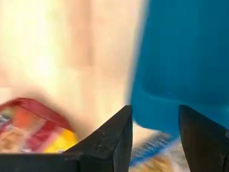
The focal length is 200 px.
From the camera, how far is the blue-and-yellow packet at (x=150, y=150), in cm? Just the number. 22
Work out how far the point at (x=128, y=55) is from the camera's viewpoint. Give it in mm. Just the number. 202
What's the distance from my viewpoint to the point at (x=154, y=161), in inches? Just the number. 9
